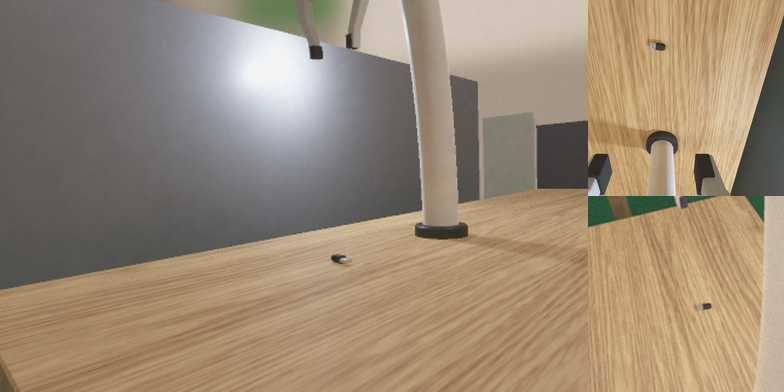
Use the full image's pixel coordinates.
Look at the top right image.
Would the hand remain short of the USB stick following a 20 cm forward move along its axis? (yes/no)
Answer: yes
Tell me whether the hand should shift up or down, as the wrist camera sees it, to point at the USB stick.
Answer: up
